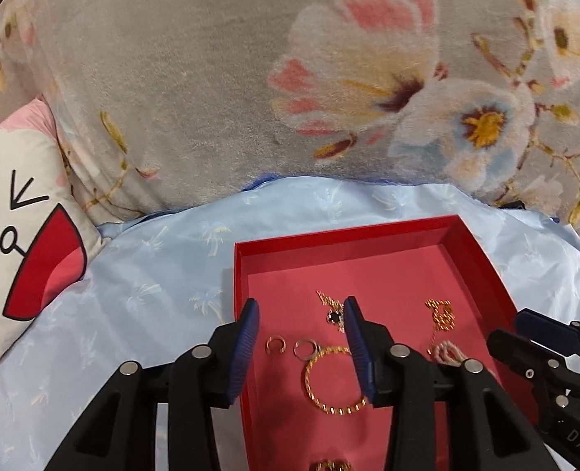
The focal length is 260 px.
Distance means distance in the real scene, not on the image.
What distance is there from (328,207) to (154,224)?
0.802 ft

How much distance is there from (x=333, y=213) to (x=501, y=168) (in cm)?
26.6

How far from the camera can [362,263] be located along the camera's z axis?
0.850ft

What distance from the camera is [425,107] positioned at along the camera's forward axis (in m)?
0.228

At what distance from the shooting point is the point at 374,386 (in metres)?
0.065

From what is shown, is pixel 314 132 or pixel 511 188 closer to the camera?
pixel 314 132

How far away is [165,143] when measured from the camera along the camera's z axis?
0.279m

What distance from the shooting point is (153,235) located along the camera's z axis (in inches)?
12.43

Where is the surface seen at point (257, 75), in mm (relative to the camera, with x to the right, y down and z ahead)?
(-34, -162, 220)

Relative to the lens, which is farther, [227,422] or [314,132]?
[314,132]

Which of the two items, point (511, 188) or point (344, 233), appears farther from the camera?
point (511, 188)

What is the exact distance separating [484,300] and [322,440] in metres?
0.203

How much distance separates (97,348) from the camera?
0.200m

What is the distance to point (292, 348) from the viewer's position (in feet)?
0.666

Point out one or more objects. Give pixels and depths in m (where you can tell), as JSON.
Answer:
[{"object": "ring", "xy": [304, 349]}, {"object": "flowered grey plush blanket", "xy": [300, 93], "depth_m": 0.234}, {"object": "red tray", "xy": [341, 237], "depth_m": 0.238}, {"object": "small gold hoop earring", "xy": [276, 346]}, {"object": "gold chain bracelet", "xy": [333, 382]}]

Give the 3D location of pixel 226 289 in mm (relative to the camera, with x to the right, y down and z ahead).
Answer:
(-67, 57, 259)

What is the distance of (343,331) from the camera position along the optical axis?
8.26 inches

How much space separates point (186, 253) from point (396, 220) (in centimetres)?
26.3
